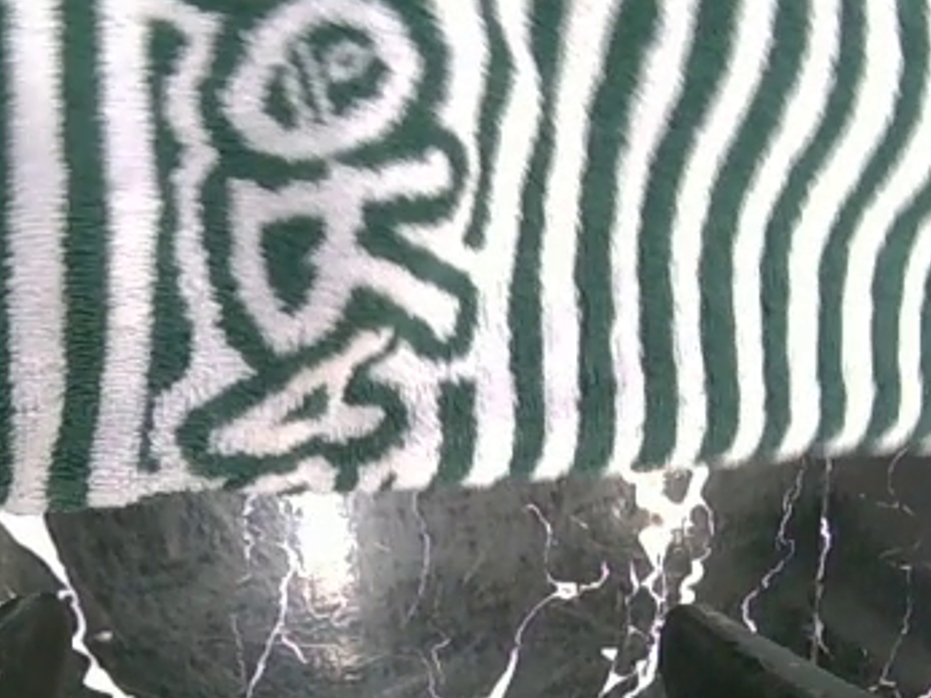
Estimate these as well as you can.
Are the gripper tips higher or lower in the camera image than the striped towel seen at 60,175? Lower.
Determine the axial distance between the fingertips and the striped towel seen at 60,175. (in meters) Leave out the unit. 0.084
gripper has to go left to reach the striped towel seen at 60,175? Yes.
